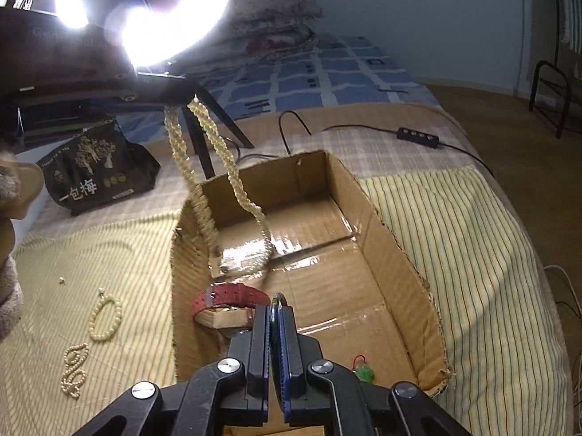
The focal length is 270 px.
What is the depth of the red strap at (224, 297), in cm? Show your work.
True span: about 5.6 cm
Edges: (193, 302), (262, 291)
Apparent span = sqrt((262 - 193)^2 + (302 - 291)^2) = 70 px
Distance = focal length * true span / apparent span = 270 * 5.6 / 70 = 21.6 cm
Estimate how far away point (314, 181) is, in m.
0.31
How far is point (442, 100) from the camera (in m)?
1.12
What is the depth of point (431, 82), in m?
1.26
